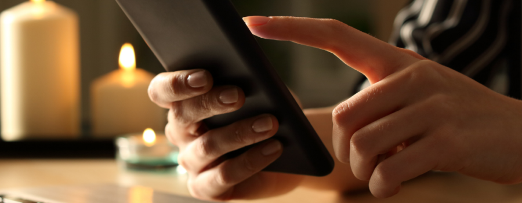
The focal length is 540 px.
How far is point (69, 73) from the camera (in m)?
0.674
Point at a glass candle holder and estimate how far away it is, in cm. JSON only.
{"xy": [147, 151], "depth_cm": 54.4}
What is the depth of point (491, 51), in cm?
62.7
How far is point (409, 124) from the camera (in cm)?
30.0
